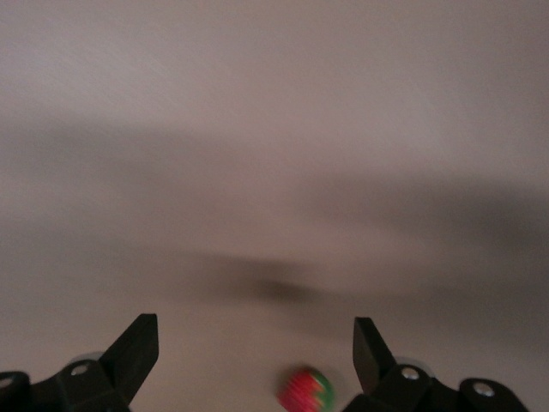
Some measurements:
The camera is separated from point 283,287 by 22.4 centimetres.
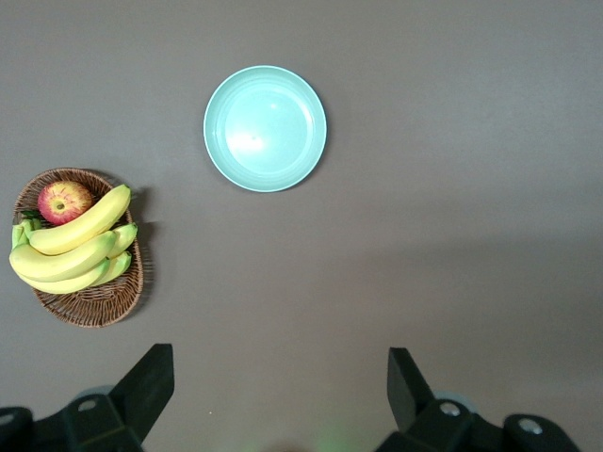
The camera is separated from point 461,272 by 64.7 centimetres.
